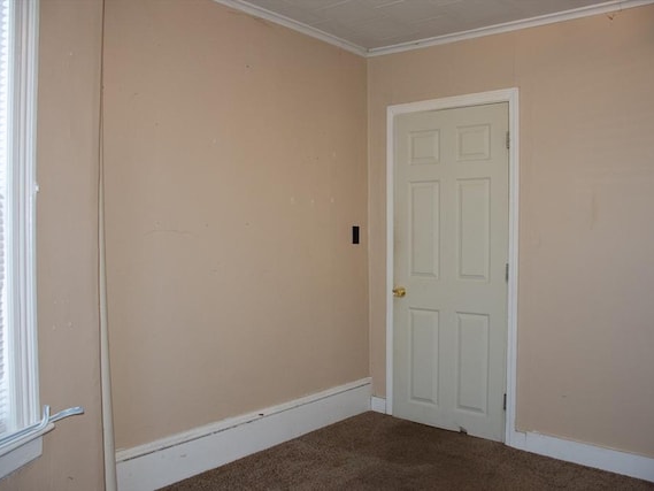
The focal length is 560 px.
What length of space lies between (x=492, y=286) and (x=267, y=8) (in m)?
2.06

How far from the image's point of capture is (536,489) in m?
2.78

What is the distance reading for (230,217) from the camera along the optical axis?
303 cm

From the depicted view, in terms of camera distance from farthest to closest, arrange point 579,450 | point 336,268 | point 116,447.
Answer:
point 336,268, point 579,450, point 116,447

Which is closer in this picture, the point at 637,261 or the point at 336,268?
the point at 637,261

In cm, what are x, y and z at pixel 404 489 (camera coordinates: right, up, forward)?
(38, -120, 278)

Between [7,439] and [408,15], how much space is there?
109 inches

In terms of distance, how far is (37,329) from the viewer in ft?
5.57

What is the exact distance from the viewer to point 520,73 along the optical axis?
10.7 ft

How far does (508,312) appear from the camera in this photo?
3.33m

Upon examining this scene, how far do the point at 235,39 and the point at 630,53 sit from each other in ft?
6.82

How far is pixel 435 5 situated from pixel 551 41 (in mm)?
717

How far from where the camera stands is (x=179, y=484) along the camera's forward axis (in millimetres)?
2751

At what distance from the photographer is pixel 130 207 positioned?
2.61m

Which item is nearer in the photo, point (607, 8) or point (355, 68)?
point (607, 8)

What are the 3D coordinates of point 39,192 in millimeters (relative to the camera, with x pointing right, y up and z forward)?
(-855, 157, 1696)

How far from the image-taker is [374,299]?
3.96m

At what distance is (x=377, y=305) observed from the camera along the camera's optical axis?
3942 millimetres

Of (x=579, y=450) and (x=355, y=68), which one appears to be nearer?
(x=579, y=450)

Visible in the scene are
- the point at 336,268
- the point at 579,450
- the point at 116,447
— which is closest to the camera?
the point at 116,447

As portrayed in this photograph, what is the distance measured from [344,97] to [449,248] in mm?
1223

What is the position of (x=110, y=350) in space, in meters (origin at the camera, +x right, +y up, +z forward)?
(-0.97, -0.47, 2.55)

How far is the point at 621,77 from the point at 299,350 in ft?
7.73
